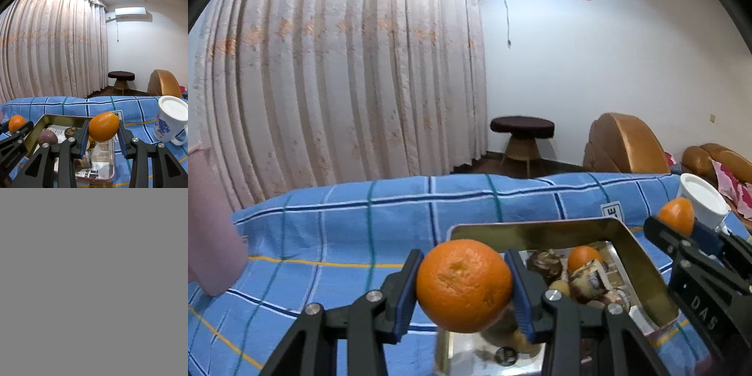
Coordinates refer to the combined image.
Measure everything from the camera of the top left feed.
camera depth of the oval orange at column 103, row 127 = 8.8 centimetres
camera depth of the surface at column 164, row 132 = 14.0 centimetres
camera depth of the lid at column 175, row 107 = 13.7 centimetres
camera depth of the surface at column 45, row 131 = 16.6 centimetres
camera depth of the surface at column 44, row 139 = 14.9 centimetres
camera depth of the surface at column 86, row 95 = 186.6 centimetres
